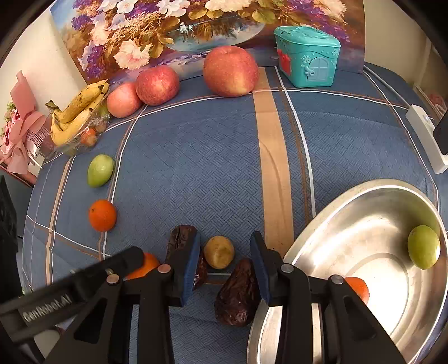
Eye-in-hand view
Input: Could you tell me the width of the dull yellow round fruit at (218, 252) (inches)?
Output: ~1.0 inches.
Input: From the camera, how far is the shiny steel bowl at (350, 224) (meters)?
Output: ~0.115 meters.
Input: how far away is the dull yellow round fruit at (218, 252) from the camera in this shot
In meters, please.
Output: ~0.126 meters.
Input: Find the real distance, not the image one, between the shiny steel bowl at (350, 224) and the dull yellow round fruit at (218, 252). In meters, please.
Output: ~0.113 meters.
